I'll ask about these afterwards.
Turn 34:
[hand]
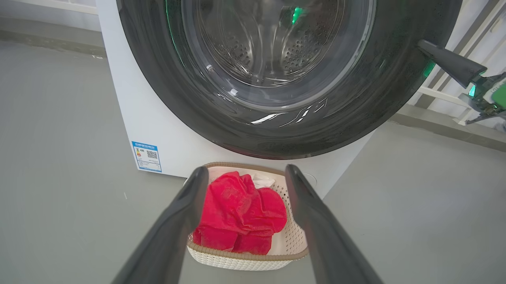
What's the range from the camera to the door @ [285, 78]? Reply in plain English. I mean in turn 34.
The camera is 40.6 centimeters from the door @ [285, 78].
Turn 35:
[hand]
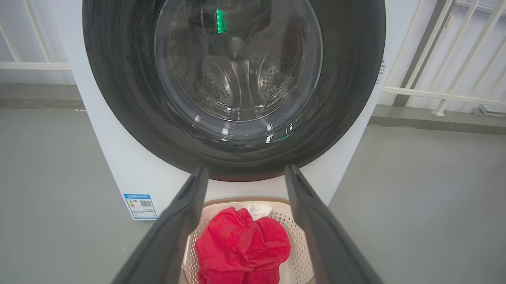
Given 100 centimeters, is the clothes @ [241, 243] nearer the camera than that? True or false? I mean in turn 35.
True.
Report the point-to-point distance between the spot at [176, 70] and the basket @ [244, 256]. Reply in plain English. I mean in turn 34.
Straight line: 36.8 centimeters.
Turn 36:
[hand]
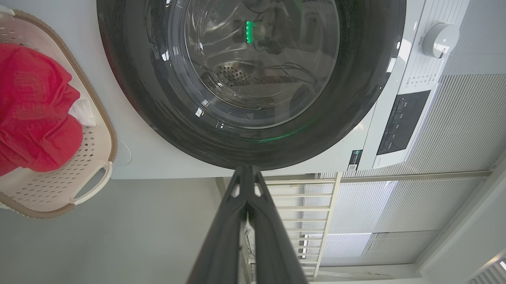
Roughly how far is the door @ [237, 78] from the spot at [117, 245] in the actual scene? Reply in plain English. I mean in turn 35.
My estimate is 56.1 centimeters.
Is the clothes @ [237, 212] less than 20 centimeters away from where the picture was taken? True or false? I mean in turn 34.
False.
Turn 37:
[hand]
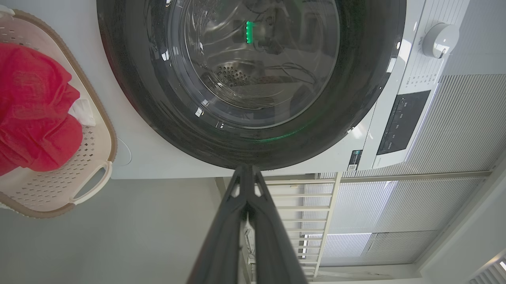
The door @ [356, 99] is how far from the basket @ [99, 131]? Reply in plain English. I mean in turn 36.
The distance is about 53.3 centimeters.
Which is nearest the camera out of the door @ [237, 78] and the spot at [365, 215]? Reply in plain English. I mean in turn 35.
The door @ [237, 78] is closer to the camera.
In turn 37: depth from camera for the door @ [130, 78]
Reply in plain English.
The depth is 33.7 centimeters.
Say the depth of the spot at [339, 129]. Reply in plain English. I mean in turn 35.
39.8 centimeters.
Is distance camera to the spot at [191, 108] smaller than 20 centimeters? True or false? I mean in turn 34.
False.
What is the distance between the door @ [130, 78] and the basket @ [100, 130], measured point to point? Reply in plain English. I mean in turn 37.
16.7 centimeters or so.
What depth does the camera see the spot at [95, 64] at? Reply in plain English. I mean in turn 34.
The spot at [95, 64] sits about 106.7 centimeters away.
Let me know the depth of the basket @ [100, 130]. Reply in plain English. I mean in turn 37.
It's roughly 41.8 centimeters from the lens.
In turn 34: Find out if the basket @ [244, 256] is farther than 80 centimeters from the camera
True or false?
False.
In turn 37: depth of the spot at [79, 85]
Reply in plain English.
Looks like 36.0 centimeters.
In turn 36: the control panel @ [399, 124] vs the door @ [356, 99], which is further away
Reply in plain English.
The control panel.
